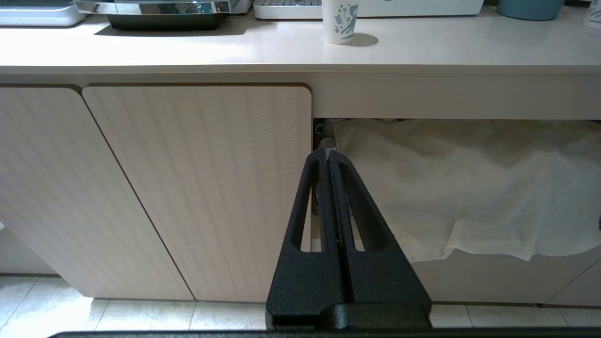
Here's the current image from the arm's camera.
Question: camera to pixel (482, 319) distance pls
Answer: around 104.3 cm

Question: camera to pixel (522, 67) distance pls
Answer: around 48.1 cm

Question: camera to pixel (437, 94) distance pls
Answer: around 51.9 cm

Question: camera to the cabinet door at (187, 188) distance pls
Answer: around 68.0 cm

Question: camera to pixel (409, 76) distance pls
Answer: around 49.9 cm

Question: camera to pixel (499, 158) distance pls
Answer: around 76.1 cm

